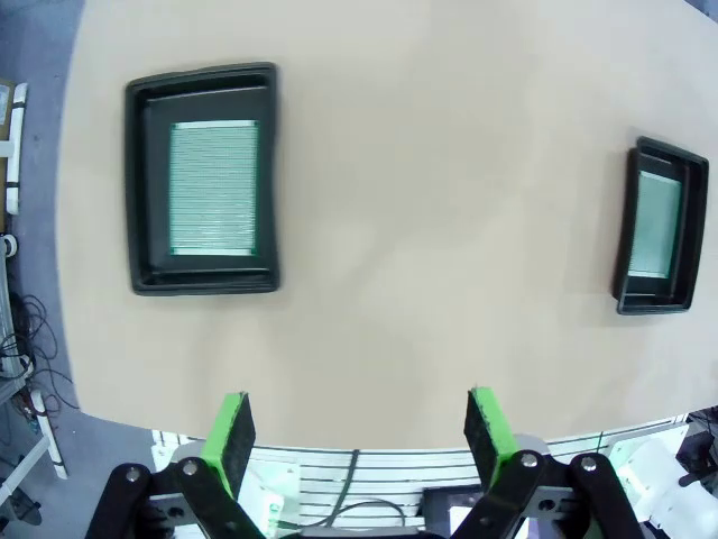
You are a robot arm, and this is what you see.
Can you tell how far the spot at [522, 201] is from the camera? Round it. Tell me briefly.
Relative to the camera, the spot at [522, 201] sits at a depth of 36 cm.

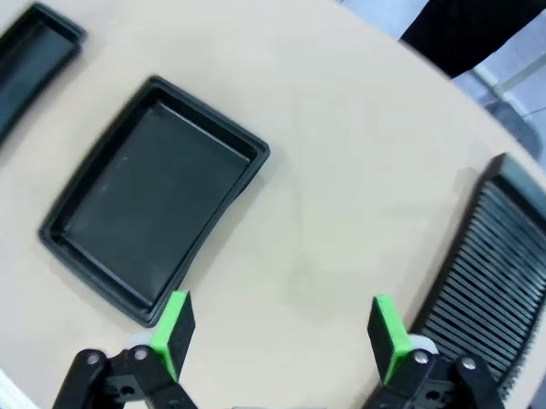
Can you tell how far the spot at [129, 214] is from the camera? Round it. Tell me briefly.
Relative to the camera, the spot at [129, 214] sits at a depth of 29 cm.

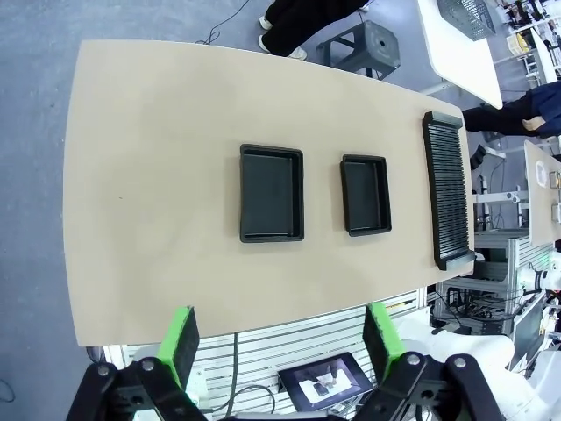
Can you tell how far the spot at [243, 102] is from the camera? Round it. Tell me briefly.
Relative to the camera, the spot at [243, 102] sits at a depth of 63 cm.

